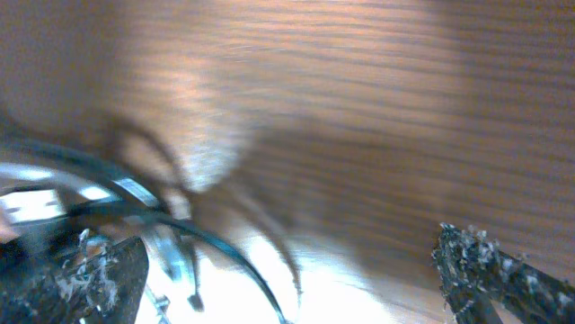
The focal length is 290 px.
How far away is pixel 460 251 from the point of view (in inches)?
3.33

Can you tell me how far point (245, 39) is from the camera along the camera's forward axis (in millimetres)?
106

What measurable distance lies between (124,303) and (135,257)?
1.3 cm

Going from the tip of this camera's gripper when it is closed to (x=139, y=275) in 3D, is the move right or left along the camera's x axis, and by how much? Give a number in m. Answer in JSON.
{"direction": "left", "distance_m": 0.045}

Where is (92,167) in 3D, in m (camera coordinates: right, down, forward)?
(-0.081, 0.003, 0.121)

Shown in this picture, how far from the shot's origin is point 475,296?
0.078 metres

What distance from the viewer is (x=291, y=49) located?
0.102 metres

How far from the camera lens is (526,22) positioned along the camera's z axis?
8.7cm

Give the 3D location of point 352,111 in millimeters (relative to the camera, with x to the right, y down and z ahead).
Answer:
(23, -17, 99)

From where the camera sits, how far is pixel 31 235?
123 mm

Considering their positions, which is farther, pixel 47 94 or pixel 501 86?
pixel 47 94

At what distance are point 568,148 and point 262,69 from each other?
0.325ft

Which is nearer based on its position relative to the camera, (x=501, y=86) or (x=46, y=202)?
(x=501, y=86)

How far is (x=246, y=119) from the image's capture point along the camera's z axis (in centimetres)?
10.7

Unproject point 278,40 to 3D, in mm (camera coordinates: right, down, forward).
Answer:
(-2, -42, 103)

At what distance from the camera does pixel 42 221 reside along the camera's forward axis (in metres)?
0.125

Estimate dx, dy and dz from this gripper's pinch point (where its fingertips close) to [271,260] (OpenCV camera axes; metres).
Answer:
(-0.005, 0.002, 0.014)

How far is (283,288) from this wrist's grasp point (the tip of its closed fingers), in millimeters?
18

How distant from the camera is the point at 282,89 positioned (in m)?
0.104

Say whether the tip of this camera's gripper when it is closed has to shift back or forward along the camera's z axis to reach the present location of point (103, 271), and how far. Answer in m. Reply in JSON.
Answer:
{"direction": "back", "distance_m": 0.021}

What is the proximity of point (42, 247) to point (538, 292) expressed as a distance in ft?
0.545

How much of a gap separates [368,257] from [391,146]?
0.039m

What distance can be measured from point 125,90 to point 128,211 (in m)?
0.049

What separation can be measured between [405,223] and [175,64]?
0.335 feet

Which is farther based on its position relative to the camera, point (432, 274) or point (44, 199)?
point (44, 199)
